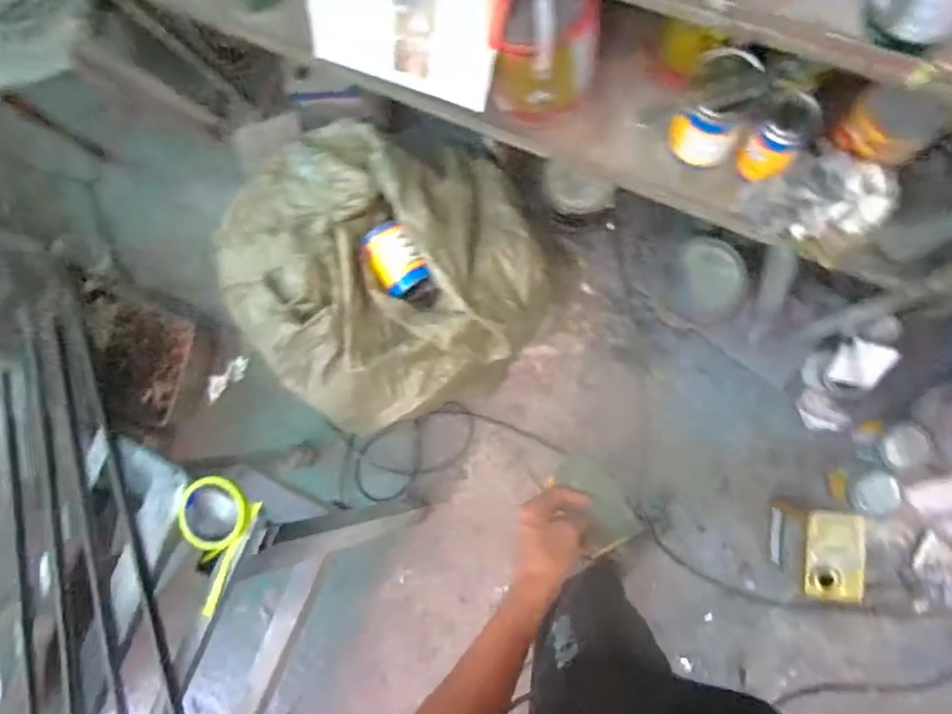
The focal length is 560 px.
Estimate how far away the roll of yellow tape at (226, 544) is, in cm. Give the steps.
Edge pixels: (259, 502), (205, 620)
Physical size: about 17.2 cm
Size in pixels = sqrt((259 - 205)^2 + (620 - 502)^2) = 130 px
Distance from the camera = focal length * physical size / size in pixels = 560 * 17.2 / 130 = 74.1 cm
